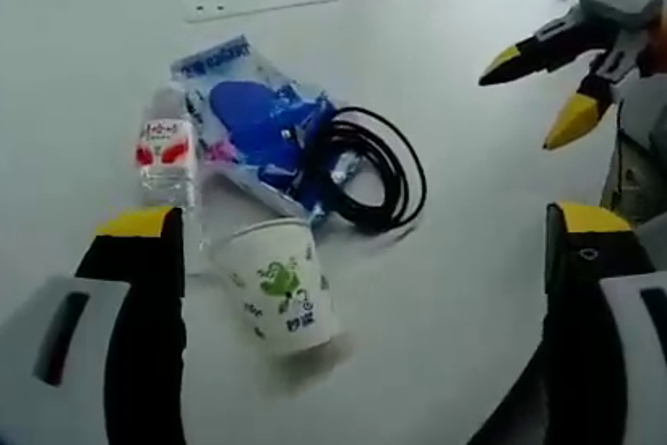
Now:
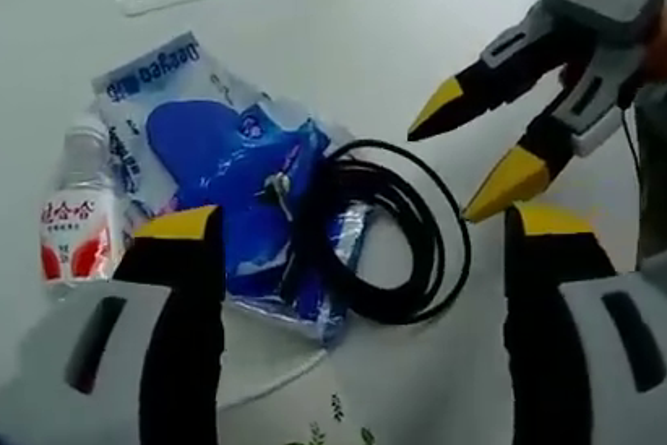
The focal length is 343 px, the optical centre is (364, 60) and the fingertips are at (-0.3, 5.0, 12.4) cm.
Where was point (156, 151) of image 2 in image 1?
[215, 111]
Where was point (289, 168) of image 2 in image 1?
[306, 124]
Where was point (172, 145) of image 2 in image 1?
[227, 107]
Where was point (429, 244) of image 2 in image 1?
[397, 182]
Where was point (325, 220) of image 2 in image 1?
[325, 158]
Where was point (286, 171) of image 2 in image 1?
[303, 126]
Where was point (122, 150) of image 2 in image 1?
[192, 108]
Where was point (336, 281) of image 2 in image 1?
[330, 194]
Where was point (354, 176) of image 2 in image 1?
[344, 132]
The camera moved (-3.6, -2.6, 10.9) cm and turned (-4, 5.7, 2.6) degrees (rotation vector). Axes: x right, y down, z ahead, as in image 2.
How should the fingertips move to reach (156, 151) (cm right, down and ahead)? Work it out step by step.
Match in image 1: (215, 111)
Lens distortion: too large to triangulate
Depth by eye ≈ 19.8 cm
Right of the camera ≈ -14.3 cm
Down from the camera ≈ 6.3 cm
Offset = (right, down, depth) - fingertips = (-14.3, 6.3, 19.8) - (-0.3, 5.0, 12.4) = (-14.0, 1.3, 7.4) cm
Between the fingers? no
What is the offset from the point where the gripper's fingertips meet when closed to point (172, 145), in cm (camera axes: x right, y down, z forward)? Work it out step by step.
Match in image 1: (227, 107)
Lens distortion: too large to triangulate
Depth by eye ≈ 20.5 cm
Right of the camera ≈ -13.3 cm
Down from the camera ≈ 5.9 cm
Offset = (right, down, depth) - fingertips = (-13.3, 5.9, 20.5) - (-0.3, 5.0, 12.4) = (-13.0, 0.9, 8.1) cm
Between the fingers? no
